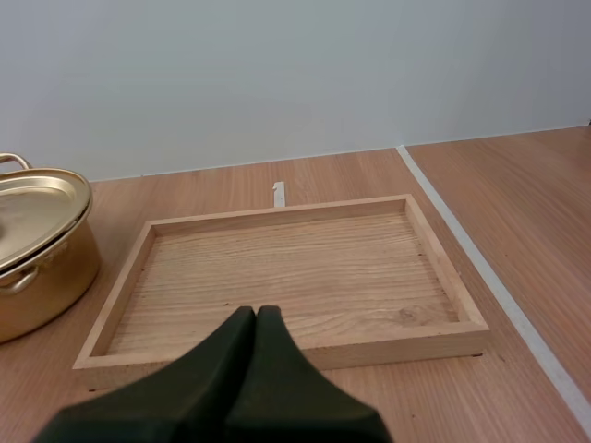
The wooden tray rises 0.024 m from the tabletop.
